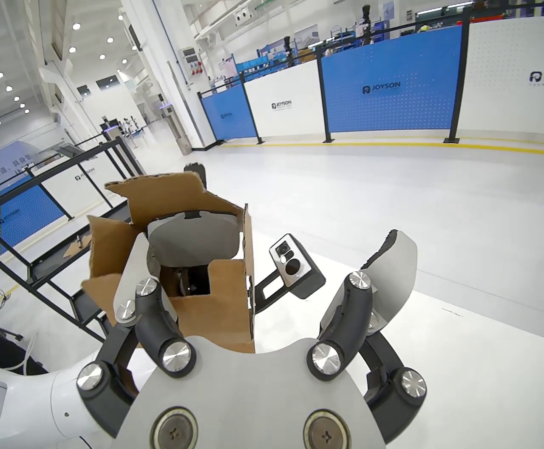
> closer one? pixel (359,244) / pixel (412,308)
Pixel (412,308).
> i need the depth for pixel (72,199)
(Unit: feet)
About 11.1ft.
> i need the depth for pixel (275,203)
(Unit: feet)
About 7.0ft.
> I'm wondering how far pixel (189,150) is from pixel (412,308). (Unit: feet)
About 15.9ft.
